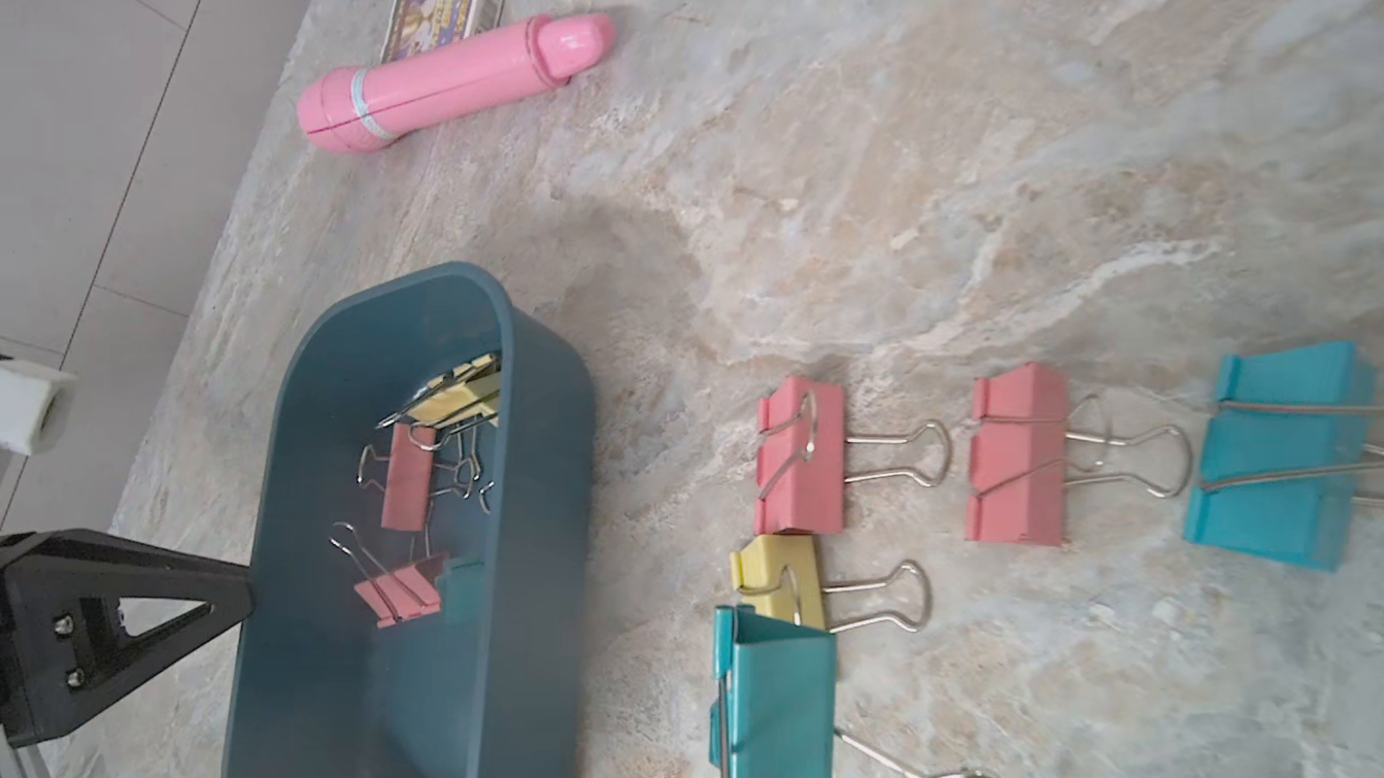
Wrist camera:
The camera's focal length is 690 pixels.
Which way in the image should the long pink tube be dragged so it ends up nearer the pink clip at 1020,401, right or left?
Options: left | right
right
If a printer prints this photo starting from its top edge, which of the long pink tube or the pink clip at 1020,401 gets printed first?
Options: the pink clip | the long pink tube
the long pink tube
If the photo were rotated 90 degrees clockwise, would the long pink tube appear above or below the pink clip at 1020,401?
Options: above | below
above
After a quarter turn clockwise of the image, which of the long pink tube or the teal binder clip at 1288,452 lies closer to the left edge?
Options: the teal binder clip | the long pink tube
the teal binder clip
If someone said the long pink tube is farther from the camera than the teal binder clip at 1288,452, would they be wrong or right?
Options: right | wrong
right
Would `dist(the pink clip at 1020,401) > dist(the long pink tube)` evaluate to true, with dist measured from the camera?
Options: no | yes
no
